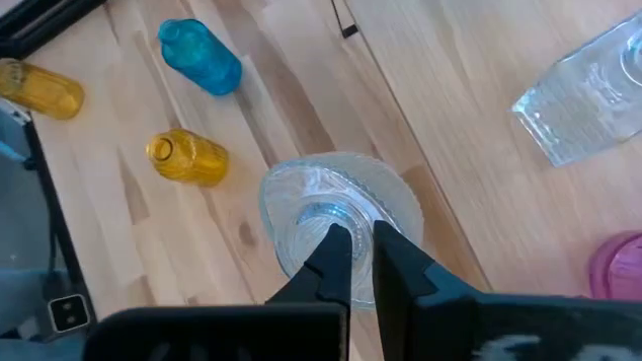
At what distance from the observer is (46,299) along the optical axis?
1.399 feet

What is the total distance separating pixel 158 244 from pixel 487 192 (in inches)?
16.25

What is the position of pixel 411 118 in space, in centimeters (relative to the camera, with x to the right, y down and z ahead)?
(6.8, -4.7, 24.6)

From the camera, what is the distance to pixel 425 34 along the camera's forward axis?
25.0 centimetres

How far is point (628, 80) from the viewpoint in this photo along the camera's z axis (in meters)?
0.15

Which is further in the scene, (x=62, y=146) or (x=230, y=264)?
(x=62, y=146)

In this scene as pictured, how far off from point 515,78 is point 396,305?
228 millimetres

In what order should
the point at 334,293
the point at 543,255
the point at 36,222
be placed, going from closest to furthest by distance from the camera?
1. the point at 334,293
2. the point at 543,255
3. the point at 36,222

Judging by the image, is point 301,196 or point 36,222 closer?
point 301,196

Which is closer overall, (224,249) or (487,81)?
(487,81)

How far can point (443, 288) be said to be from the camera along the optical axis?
0.06m

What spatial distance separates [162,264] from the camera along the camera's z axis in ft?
1.46

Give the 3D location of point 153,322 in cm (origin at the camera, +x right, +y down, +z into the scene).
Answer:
(-1.8, 1.5, 3.6)

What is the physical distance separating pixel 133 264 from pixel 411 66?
43.7 cm

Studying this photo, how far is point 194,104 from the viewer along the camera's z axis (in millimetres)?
464

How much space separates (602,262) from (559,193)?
1.88 inches

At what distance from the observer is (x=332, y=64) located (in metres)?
0.42

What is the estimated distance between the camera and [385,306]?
75 millimetres

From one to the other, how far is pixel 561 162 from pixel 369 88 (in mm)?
243

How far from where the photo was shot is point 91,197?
48.6cm

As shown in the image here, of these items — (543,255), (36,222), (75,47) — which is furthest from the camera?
(75,47)

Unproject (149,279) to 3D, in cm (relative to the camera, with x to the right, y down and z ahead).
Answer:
(-23.2, 13.4, 44.7)

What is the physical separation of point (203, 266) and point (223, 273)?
0.03 metres
